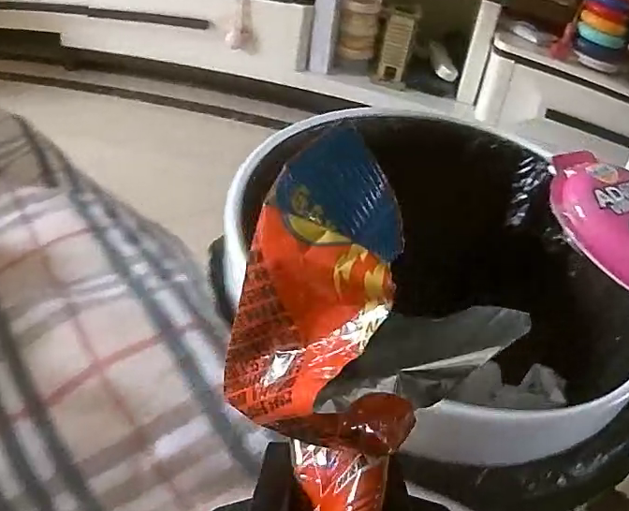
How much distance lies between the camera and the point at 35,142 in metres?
0.30

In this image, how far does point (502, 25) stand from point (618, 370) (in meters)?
1.16

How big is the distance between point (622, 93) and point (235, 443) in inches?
49.51

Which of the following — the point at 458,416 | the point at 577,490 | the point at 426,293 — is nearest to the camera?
the point at 458,416

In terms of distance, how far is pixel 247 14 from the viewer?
126.3 centimetres

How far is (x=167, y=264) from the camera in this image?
0.730 ft

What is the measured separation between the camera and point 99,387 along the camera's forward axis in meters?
0.17

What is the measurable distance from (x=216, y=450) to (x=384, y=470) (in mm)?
92

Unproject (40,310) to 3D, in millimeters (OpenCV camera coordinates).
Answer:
(-97, 18, 188)

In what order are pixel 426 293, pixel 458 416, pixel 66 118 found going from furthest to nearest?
pixel 66 118 → pixel 426 293 → pixel 458 416

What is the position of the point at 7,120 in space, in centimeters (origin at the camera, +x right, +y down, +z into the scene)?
(-19.1, -8.8, 31.9)

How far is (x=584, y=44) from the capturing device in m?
1.11

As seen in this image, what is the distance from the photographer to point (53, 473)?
0.16 metres

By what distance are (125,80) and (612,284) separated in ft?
4.67

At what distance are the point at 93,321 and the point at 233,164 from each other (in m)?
1.06

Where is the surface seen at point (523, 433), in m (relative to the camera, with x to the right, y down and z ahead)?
(0.069, 0.057, 0.174)

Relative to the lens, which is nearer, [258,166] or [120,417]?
[120,417]

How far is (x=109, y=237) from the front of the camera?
229 mm

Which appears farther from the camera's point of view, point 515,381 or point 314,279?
point 515,381

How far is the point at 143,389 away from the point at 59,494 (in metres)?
0.04

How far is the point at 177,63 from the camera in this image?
1.38 meters

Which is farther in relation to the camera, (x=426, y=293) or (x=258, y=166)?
(x=426, y=293)

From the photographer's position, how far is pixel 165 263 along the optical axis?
0.22m
